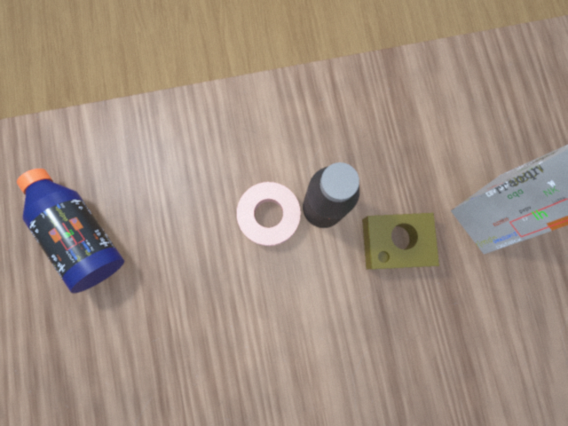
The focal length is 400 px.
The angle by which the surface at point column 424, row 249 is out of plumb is 90 deg.
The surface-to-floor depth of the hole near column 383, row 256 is 0.007 meters.
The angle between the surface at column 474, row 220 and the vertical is 23 deg.
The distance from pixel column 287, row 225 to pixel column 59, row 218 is 0.225 meters.
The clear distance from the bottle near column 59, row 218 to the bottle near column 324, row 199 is 0.195 meters.
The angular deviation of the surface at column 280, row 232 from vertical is 90 deg.
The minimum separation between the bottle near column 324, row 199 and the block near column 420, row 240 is 0.022 meters.
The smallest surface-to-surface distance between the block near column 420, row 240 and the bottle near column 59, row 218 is 0.255 meters.
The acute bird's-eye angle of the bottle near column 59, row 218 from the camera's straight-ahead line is 39 deg.
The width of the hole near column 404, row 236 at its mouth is 0.028 meters.
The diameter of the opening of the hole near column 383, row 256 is 0.012 meters.
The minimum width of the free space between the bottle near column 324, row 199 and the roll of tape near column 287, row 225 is 0.004 meters.
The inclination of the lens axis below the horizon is 81 deg.
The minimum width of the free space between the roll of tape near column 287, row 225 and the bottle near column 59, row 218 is 0.124 meters.
